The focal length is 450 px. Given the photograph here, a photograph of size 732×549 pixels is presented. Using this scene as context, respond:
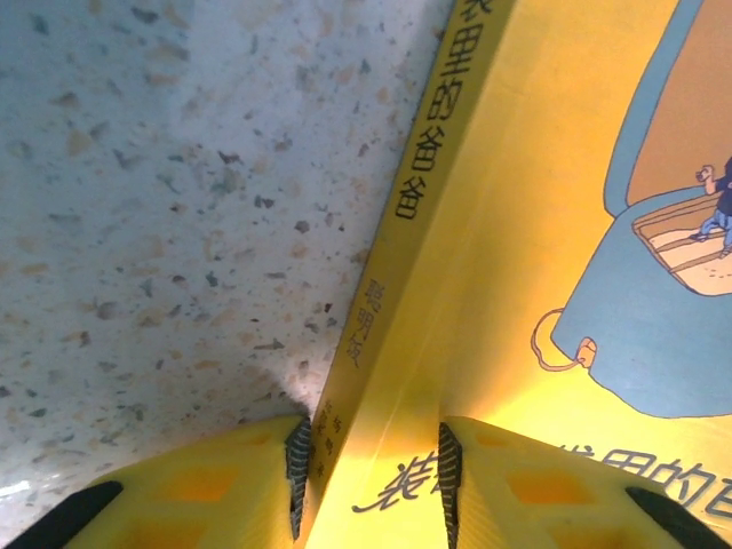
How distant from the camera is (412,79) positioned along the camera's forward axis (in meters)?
0.068

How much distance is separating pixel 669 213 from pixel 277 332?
80mm

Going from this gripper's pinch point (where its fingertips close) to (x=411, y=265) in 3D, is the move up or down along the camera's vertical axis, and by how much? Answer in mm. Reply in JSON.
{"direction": "up", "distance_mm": 36}

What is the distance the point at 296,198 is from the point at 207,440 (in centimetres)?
4.4

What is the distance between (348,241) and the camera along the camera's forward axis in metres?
0.076

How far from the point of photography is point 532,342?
93mm

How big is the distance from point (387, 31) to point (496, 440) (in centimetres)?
6.8

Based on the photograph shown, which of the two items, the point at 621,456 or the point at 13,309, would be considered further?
the point at 621,456

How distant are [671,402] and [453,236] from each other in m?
0.085

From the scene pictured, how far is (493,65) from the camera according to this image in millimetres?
62

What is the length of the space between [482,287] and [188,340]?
0.051 m

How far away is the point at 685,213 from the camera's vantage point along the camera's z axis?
0.294 feet

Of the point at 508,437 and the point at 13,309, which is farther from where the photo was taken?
the point at 508,437

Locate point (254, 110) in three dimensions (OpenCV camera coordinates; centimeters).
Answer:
(-1.5, -2.2, 5.9)

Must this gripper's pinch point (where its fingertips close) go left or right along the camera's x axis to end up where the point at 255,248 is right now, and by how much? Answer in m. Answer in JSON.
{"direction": "left", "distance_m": 0.018}

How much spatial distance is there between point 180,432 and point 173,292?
0.028 metres

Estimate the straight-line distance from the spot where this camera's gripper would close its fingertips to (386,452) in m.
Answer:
0.004

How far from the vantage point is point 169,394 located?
0.238 ft

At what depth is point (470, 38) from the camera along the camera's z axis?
6.3 centimetres

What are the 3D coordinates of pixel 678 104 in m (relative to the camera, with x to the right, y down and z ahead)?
(0.056, -0.030, 0.079)

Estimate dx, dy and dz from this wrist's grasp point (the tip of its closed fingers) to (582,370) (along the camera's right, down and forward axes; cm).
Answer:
(4.8, -1.2, 0.8)

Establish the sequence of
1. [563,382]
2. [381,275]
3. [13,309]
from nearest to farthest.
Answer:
[13,309] < [381,275] < [563,382]

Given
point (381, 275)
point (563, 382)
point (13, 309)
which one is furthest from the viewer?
point (563, 382)

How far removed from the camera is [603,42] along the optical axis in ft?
0.225

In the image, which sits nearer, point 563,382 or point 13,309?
point 13,309

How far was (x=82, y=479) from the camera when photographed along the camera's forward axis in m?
0.072

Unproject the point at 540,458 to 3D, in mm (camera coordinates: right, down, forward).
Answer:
(28, 29, 70)
